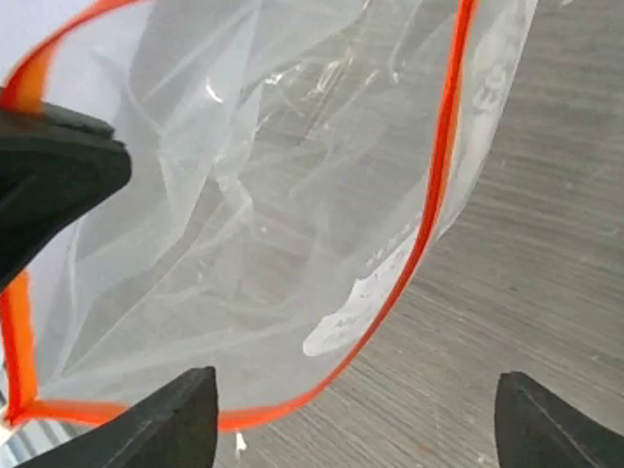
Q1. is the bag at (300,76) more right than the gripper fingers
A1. No.

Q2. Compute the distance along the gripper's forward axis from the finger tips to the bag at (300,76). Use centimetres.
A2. Around 28.4 cm.

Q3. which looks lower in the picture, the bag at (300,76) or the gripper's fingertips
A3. The gripper's fingertips.

